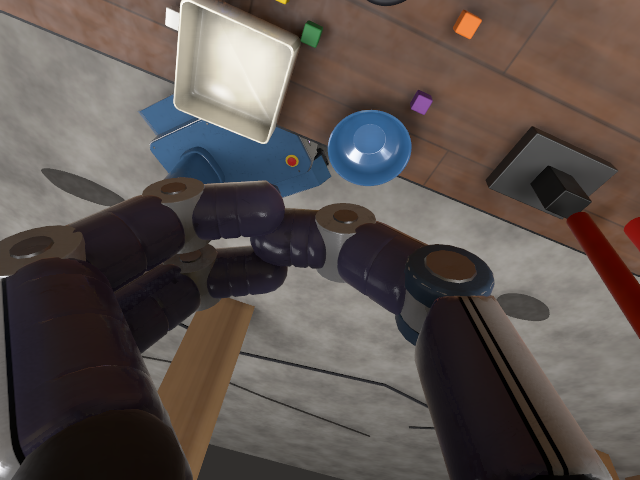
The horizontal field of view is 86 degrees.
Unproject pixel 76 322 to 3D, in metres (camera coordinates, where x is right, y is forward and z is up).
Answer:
(-0.038, 0.053, -0.013)

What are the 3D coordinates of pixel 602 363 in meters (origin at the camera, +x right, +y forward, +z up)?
(1.853, 2.243, -0.810)

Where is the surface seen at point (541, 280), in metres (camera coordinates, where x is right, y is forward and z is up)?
(1.183, 1.826, -0.216)

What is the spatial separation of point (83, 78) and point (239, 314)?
1.50 meters

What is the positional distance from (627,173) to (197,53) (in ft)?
2.15

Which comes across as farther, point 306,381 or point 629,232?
point 306,381

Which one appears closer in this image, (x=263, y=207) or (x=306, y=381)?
(x=263, y=207)

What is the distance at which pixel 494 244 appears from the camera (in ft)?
5.60

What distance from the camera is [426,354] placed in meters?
0.07

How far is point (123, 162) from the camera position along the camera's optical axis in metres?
1.67

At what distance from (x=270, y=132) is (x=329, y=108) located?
97 millimetres

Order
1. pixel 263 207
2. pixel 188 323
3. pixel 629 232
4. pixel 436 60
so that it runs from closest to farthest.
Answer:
pixel 263 207
pixel 436 60
pixel 629 232
pixel 188 323

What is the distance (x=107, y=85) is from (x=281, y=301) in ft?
4.86

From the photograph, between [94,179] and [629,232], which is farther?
[94,179]

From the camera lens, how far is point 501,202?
0.57 m

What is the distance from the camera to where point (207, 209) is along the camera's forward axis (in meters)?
0.09

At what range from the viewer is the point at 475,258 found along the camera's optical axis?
8.5 cm

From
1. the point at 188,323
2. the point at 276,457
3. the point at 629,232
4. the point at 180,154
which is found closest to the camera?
the point at 629,232

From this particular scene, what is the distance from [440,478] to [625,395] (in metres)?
2.68

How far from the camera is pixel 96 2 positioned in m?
0.46

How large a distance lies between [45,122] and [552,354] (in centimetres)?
315.6

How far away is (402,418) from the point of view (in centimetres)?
322.6

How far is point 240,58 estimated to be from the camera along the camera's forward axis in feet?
1.56
